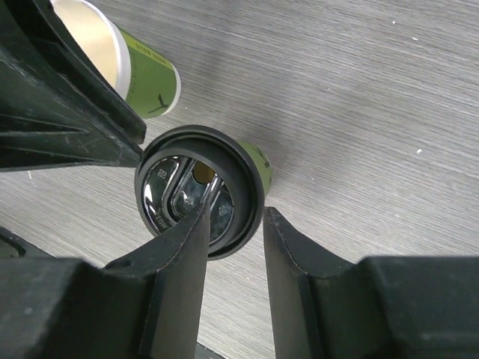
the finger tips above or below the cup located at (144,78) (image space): below
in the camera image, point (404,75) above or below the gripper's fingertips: above
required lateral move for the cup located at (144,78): left
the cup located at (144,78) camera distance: 228 mm
